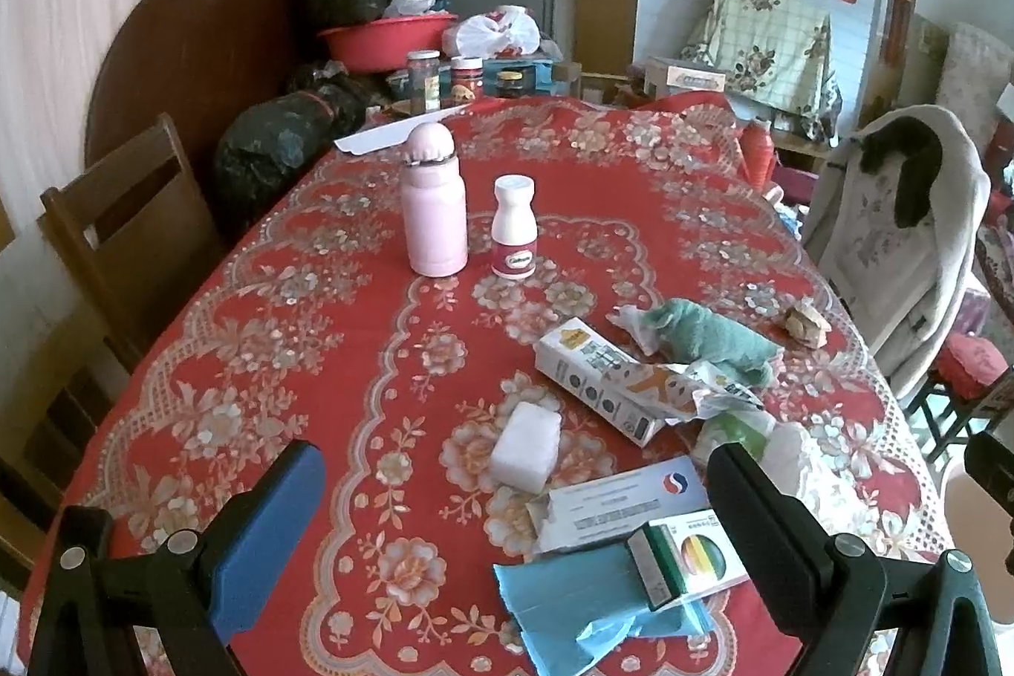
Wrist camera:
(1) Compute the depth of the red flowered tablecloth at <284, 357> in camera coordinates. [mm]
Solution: Roughly 407 mm from the viewpoint.
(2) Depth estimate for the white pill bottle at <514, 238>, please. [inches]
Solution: It's 18.7 in away.
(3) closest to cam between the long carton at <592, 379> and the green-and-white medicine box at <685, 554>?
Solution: The green-and-white medicine box.
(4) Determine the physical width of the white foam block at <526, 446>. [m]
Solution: I'd say 0.044 m.
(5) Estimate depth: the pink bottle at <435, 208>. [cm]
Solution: 45.2 cm from the camera.
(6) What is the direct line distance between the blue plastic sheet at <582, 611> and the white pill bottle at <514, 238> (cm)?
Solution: Around 35.9 cm, point to point.
